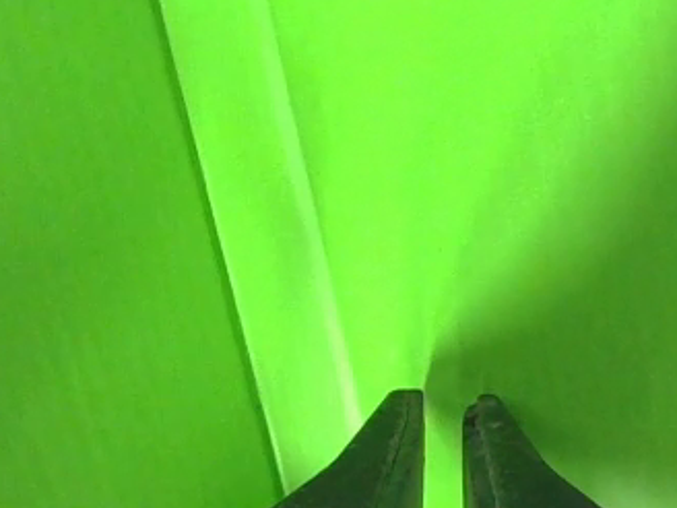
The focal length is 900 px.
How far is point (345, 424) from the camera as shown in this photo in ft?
0.543

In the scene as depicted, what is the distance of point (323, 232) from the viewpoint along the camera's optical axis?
15.7 centimetres

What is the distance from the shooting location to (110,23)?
0.156 meters

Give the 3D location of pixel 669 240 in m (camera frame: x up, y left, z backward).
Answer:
(0.002, -0.044, -0.114)

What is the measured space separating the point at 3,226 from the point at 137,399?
1.47 inches

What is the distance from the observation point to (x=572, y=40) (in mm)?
116

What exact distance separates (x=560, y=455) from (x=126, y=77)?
9.6cm

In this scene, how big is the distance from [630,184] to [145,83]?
8.7 centimetres

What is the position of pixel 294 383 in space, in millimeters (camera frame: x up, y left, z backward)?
(-24, 8, -170)

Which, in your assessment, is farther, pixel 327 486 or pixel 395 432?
pixel 395 432

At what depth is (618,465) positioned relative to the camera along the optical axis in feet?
0.421

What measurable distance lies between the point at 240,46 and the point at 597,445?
0.286 ft

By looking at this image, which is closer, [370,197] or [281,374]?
[370,197]

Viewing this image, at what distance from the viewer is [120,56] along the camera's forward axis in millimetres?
158

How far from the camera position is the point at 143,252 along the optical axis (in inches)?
6.37

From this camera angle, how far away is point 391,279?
14.9 centimetres

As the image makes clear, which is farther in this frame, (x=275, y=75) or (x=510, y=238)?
(x=275, y=75)

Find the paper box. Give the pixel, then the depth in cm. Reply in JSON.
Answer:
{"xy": [523, 110], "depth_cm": 12.4}
